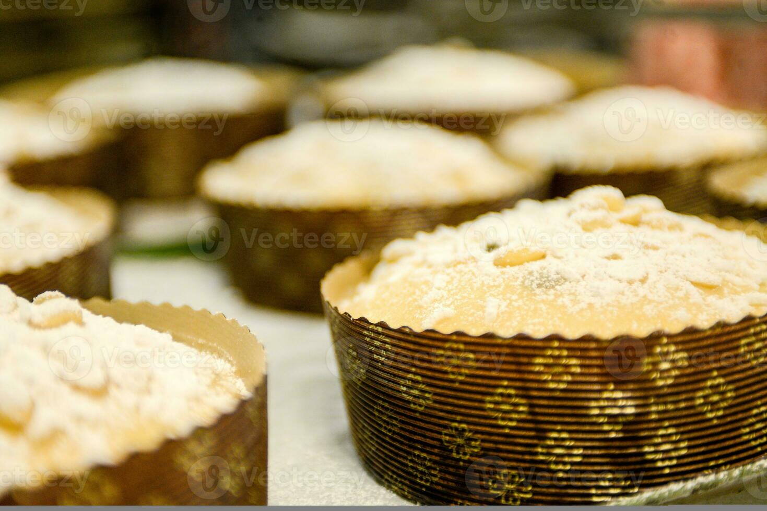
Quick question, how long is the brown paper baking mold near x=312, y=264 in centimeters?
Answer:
Approximately 15.5 centimetres.
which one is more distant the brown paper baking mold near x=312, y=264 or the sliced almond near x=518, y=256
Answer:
The brown paper baking mold.
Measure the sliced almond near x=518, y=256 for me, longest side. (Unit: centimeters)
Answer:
Approximately 1.9 centimetres.
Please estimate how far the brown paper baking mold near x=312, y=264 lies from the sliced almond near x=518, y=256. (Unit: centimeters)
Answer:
Approximately 17.2 centimetres.
